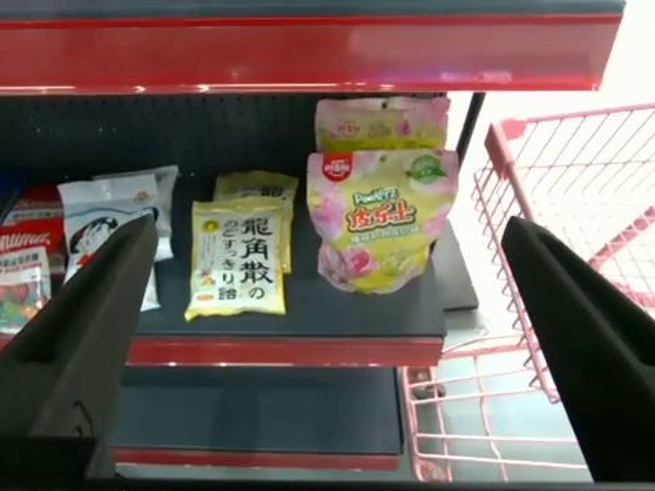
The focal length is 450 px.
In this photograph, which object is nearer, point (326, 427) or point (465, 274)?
point (326, 427)

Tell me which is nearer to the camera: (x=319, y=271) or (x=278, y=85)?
(x=278, y=85)

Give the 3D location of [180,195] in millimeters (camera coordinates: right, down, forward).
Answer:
(-235, -79, 710)

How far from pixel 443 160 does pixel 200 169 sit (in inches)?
15.66

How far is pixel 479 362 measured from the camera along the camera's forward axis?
1.06 metres

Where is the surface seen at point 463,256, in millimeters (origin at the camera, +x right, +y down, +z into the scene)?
(357, 30, 1231)

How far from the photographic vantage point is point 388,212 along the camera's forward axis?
0.53 m

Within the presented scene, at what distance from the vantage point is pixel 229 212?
659 mm

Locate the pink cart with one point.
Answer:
[606, 178]

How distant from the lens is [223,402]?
0.91m

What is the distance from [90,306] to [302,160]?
25.54 inches

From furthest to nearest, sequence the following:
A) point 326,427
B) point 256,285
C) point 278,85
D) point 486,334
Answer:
1. point 486,334
2. point 326,427
3. point 256,285
4. point 278,85

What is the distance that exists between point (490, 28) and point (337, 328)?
0.41 meters

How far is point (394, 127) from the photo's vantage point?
58.2 cm

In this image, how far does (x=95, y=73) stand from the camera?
0.821 ft

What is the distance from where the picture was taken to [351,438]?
2.887 ft

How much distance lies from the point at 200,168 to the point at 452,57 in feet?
1.78

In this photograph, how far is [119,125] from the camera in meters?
0.65
